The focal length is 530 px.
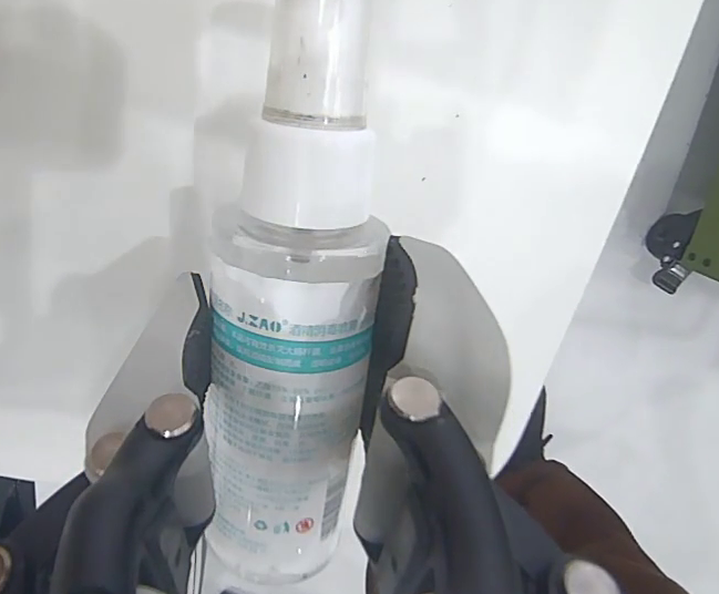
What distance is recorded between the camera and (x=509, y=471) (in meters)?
0.883

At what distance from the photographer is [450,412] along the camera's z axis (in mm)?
89

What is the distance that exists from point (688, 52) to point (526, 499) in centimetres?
68.1

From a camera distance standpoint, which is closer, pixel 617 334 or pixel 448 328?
pixel 448 328

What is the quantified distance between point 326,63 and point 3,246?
11.3cm

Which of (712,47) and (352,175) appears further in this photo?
(712,47)

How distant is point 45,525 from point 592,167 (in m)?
0.160

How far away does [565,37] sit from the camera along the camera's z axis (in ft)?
0.480

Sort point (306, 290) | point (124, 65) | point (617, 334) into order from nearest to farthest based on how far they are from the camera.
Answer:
point (306, 290) < point (124, 65) < point (617, 334)

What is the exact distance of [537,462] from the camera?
87.7 centimetres

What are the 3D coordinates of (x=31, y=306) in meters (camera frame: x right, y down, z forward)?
(-0.101, 0.003, 0.150)

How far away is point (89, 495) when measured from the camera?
0.235 ft

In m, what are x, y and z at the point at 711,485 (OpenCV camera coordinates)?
(0.705, 0.383, 1.127)

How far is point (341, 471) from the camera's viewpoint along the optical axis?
0.124 meters

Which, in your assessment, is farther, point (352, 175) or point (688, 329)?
point (688, 329)

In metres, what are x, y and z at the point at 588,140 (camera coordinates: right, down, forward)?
(0.064, -0.045, 0.158)

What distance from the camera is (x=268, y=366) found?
107mm

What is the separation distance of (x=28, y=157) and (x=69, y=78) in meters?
0.025

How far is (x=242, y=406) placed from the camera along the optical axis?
0.111 meters

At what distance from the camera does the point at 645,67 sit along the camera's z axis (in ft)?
0.500

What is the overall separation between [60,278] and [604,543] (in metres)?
0.724

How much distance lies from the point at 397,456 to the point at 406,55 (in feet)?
0.346

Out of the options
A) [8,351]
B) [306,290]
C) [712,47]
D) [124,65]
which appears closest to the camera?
[306,290]
